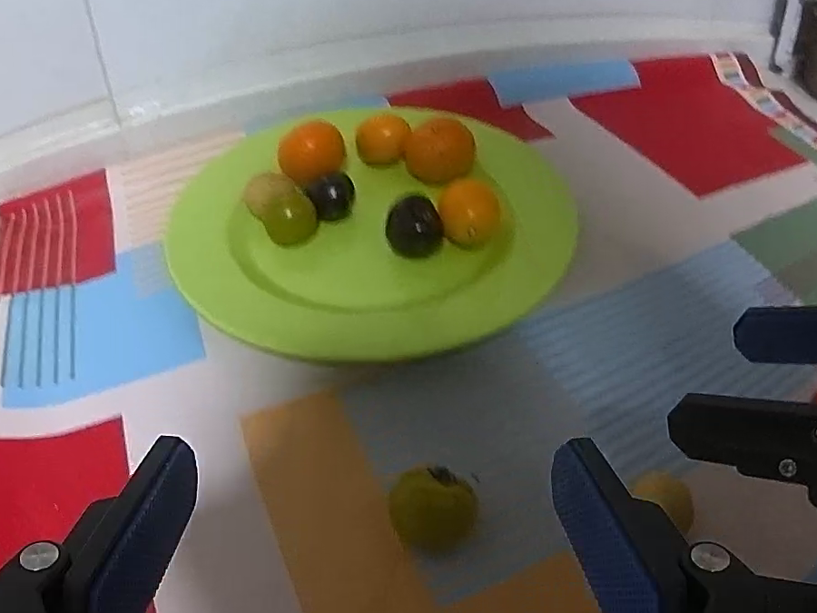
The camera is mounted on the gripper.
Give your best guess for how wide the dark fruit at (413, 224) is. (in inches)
1.1
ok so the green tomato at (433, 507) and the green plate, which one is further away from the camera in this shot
green plate
